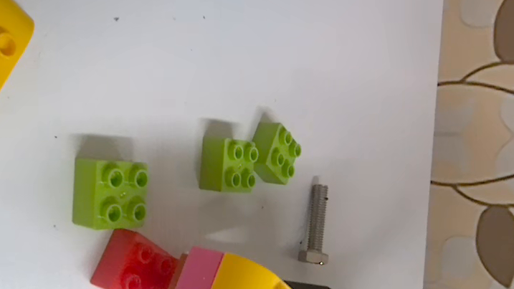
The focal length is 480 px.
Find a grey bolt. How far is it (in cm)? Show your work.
Location: (315, 221)
Edges: (313, 185), (313, 263)
Size in pixels = 263 - 185 = 78 px
True size ≈ 6.3 cm
Distance = focal length · true size / size in pixels = 480 · 6.3 / 78 = 38.8 cm
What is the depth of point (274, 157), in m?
0.33
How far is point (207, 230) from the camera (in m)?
0.32
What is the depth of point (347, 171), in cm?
46.3
